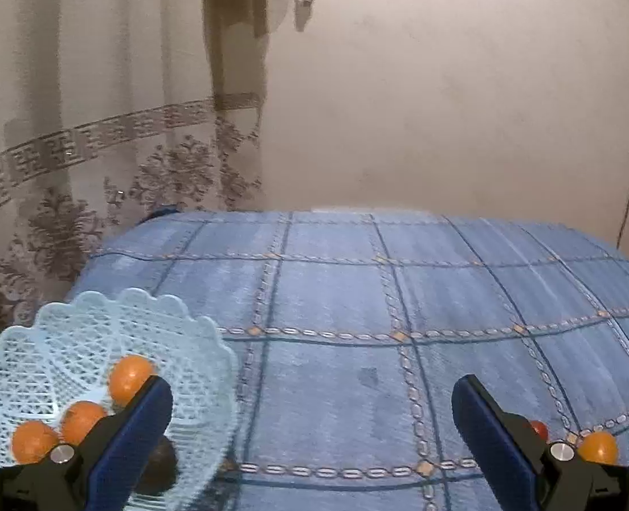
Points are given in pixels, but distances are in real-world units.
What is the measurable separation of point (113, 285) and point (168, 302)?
15.4 cm

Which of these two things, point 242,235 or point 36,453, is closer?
point 36,453

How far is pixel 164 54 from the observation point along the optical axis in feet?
1.810

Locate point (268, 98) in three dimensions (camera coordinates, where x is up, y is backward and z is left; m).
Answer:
(0.509, -1.050, 0.145)

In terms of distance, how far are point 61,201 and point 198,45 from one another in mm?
447

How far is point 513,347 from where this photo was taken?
27.8 cm

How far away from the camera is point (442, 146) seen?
3.472 ft

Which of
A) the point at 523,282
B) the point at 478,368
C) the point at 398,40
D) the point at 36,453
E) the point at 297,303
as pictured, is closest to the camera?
the point at 36,453

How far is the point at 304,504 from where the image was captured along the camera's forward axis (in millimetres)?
165

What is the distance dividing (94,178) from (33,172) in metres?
0.090

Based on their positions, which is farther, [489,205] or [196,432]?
[489,205]

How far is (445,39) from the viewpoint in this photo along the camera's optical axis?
35.66 inches

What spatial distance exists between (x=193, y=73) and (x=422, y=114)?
0.715 meters

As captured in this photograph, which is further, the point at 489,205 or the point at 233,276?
the point at 489,205

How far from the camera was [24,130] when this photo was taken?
0.994 ft

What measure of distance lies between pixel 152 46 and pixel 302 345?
1.931ft

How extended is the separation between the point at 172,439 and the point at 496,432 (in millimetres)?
203

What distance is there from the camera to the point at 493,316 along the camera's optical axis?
318 mm

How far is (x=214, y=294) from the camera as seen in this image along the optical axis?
1.123 feet

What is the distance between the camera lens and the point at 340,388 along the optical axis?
0.246 m

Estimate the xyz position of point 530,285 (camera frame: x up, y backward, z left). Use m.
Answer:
(-0.031, -0.363, -0.260)

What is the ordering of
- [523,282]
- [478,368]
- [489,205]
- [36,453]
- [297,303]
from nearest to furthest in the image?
[36,453] < [478,368] < [297,303] < [523,282] < [489,205]

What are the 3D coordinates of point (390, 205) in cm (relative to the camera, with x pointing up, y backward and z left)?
(17.2, -116.7, -25.8)
